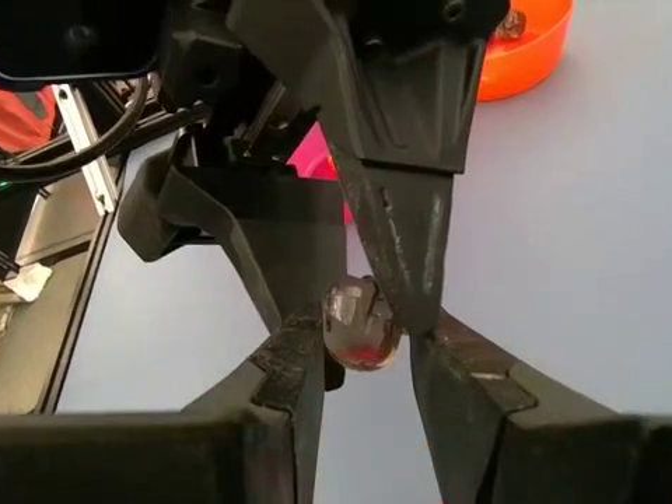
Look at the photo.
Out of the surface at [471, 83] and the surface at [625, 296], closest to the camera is the surface at [471, 83].
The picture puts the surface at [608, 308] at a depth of 9.4 inches.
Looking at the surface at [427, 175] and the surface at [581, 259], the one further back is the surface at [581, 259].
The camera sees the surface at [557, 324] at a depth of 9.5 inches.
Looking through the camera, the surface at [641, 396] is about 8.3 inches away.
